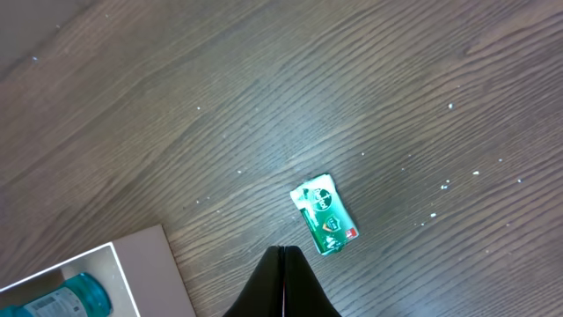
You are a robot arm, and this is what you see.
Ignore everything else; how wide is the green packet at (315, 197)? No need to be exact. 50 mm
Let me know the depth of the bottle at (79, 299). No need to be exact. 371 mm
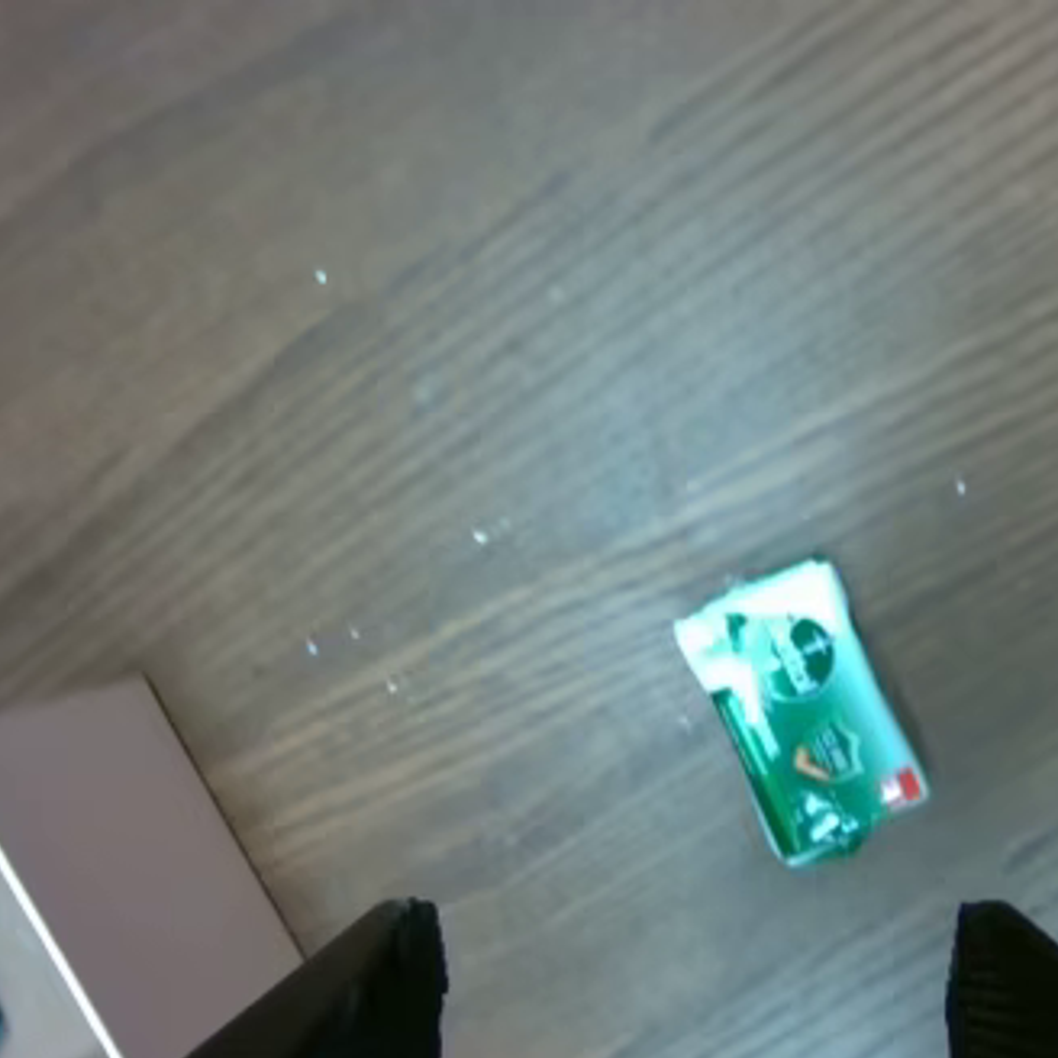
Let me know the depth of the green packet at (769, 643). No need to be exact. 339 mm
